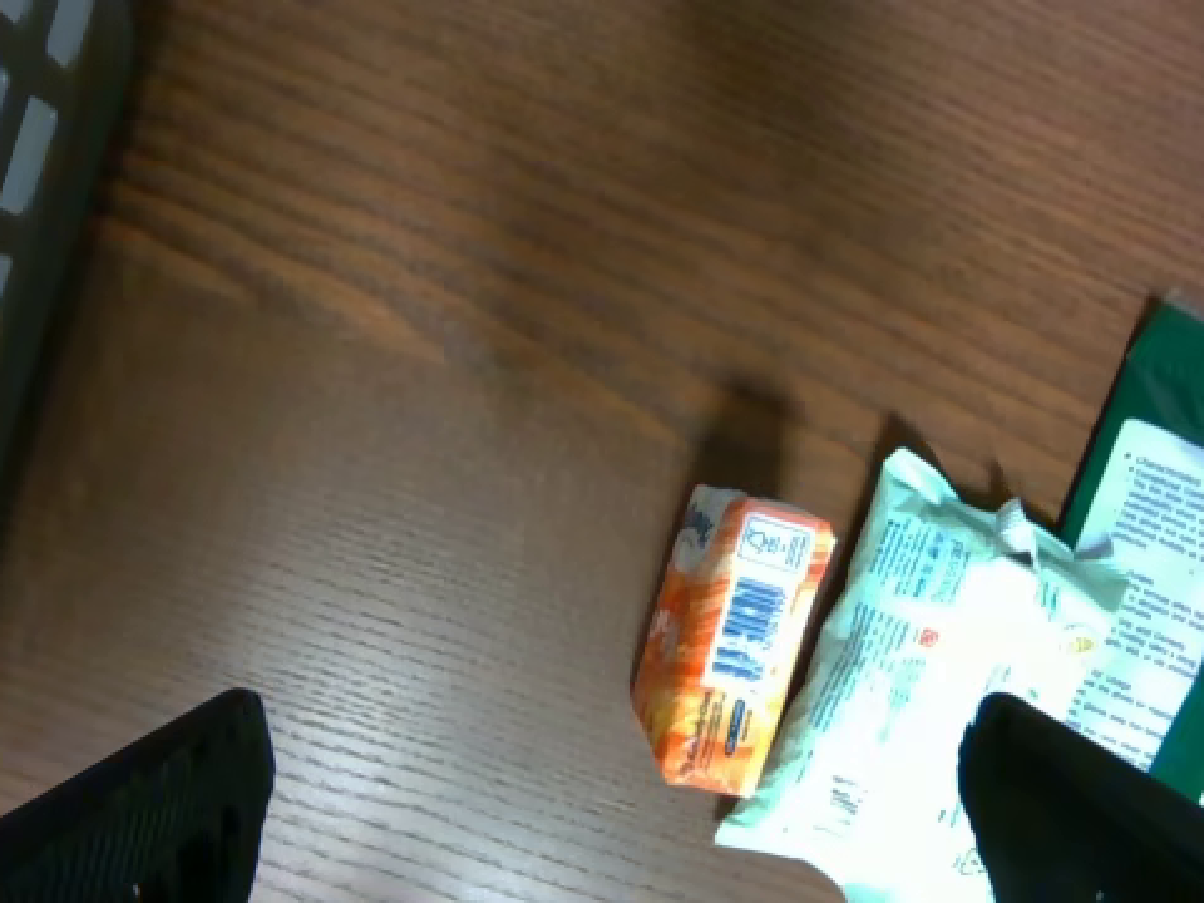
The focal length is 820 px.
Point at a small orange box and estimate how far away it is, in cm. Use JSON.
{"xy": [751, 550], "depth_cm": 20.3}
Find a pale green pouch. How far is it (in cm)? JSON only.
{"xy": [969, 618], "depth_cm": 23.4}
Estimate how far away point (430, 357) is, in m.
0.246
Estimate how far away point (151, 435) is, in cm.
23.8
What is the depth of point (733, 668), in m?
0.204
